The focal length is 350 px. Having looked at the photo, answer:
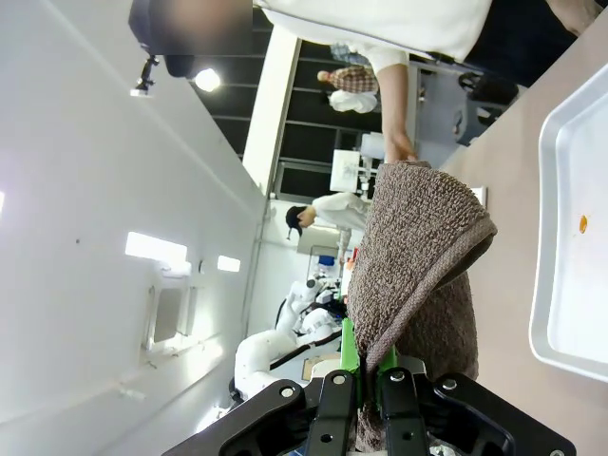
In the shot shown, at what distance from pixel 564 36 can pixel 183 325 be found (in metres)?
3.71

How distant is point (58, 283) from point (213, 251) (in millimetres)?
2508

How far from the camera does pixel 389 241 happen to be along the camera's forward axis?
12.3cm

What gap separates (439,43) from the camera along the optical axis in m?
0.55

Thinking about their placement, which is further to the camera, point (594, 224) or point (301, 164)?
point (301, 164)

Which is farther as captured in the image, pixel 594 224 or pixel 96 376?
pixel 96 376

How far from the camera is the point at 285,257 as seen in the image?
242.61 inches

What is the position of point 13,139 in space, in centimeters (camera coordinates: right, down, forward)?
(-135.0, -46.9, 119.6)

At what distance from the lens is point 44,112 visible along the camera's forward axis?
1.37 metres

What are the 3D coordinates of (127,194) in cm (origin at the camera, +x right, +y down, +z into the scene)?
(-123.6, -31.8, 229.4)

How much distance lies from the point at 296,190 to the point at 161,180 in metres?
3.99

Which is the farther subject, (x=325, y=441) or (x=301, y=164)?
(x=301, y=164)

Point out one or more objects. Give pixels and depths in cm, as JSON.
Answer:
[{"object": "brown towel", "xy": [418, 247], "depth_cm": 11.6}]

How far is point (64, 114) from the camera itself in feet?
4.98

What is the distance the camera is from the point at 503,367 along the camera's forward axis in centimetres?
49.0

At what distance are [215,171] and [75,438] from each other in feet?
10.22

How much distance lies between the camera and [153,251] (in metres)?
2.75

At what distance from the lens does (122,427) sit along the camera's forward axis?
2257mm
